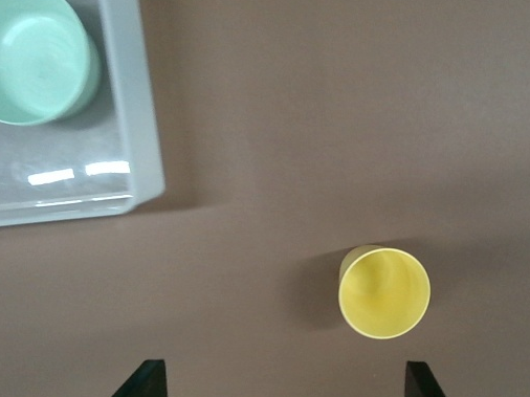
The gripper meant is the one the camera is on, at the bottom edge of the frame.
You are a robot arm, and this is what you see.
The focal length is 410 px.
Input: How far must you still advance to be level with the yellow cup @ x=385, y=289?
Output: 236 mm
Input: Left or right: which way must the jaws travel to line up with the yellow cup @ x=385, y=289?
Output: Right
